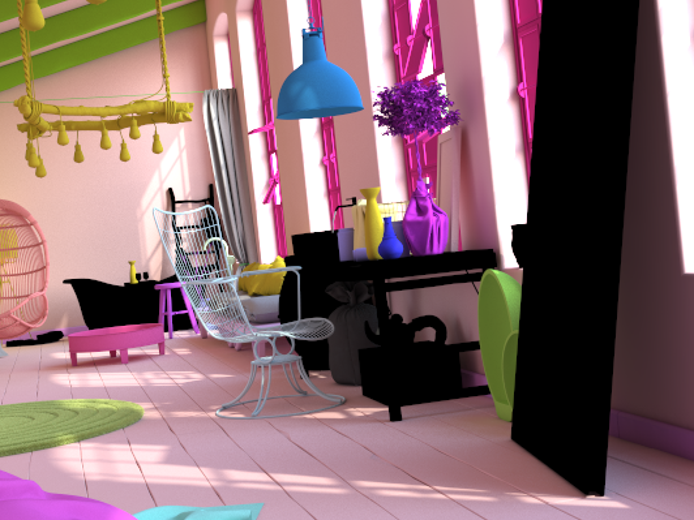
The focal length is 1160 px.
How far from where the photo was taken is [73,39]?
557 inches

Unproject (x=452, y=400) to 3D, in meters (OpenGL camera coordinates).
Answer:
(0.57, -0.77, -6.36)

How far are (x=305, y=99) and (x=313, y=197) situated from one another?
3699mm

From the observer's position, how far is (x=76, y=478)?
5.17m

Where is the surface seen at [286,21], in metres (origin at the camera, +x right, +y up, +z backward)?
(-0.54, 2.14, -10.31)

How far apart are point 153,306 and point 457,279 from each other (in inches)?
314

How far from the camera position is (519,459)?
4.69m

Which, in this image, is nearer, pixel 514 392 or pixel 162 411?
pixel 514 392

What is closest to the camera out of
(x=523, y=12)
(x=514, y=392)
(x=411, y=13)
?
(x=514, y=392)

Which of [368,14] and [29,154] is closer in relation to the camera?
[368,14]

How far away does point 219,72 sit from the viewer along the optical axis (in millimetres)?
14478

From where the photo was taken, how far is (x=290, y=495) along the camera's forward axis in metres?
4.45

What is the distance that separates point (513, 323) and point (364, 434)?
2.94 ft

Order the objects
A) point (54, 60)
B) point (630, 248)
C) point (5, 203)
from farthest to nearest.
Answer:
point (54, 60) → point (5, 203) → point (630, 248)

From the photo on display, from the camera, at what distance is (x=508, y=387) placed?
5383mm

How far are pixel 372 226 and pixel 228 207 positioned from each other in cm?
702

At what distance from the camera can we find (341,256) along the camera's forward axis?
707cm

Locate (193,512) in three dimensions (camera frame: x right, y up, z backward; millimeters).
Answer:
(-524, -864, -3943)

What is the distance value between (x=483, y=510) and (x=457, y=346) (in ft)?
6.79

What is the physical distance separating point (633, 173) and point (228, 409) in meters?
3.12

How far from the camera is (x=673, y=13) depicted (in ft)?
14.2

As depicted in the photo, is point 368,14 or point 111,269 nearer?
point 368,14

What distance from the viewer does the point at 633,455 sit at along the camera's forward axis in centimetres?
457
